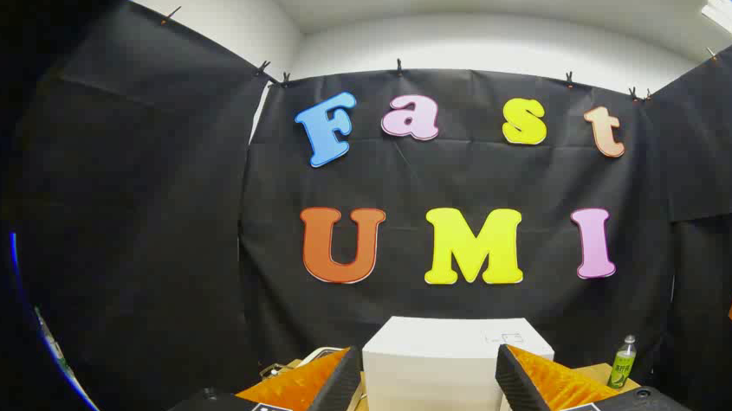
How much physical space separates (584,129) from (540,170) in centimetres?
33.8

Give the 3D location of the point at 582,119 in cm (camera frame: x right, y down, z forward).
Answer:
(89.2, -46.2, 87.3)

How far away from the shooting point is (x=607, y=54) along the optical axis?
0.871 m

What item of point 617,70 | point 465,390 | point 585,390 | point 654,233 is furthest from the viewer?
point 617,70

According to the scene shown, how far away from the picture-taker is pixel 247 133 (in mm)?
1046

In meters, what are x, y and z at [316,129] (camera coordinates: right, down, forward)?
(-0.219, -0.360, 1.117)

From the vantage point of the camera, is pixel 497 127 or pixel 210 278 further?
pixel 497 127

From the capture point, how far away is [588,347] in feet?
2.165

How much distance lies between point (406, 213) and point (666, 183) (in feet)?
3.863

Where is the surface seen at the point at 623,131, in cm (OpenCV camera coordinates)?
(111.8, -43.7, 80.9)

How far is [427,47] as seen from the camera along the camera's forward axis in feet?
3.998

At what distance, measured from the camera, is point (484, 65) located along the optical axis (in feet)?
3.563

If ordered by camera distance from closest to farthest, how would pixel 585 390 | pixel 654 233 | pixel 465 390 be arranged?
pixel 585 390
pixel 465 390
pixel 654 233

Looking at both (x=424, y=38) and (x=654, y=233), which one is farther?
(x=424, y=38)

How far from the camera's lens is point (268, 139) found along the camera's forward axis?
3.671 feet

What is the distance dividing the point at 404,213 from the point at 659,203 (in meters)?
1.114

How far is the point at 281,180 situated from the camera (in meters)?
1.068

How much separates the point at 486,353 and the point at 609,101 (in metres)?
1.358

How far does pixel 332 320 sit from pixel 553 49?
179.6 cm

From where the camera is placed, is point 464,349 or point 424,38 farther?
point 424,38

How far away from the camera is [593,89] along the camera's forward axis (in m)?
0.881

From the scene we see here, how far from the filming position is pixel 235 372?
0.794 m

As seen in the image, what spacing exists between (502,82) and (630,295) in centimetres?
116.6
